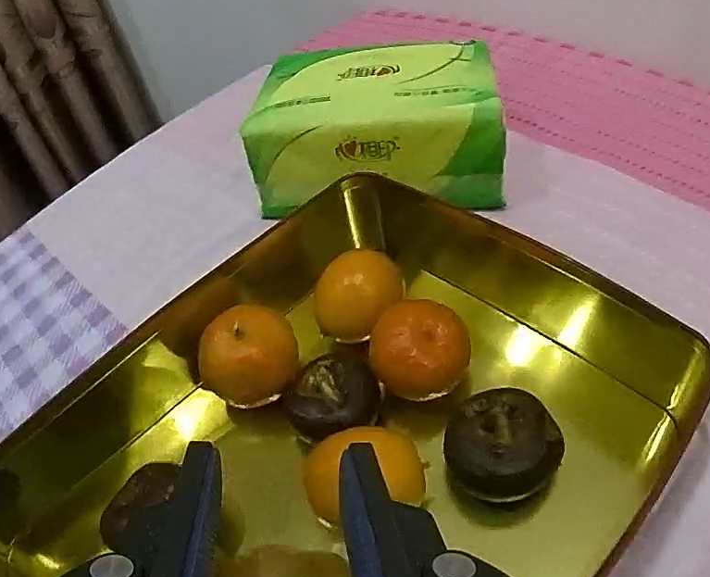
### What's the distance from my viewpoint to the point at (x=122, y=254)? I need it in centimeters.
About 32.8 centimeters

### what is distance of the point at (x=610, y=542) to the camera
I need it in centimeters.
About 17.0 centimeters

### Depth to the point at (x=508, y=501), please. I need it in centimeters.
About 18.9 centimeters

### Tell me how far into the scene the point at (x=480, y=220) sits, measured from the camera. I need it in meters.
About 0.221 meters

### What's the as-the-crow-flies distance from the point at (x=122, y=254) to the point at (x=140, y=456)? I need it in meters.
About 0.148 meters

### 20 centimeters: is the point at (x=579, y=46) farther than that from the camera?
Yes

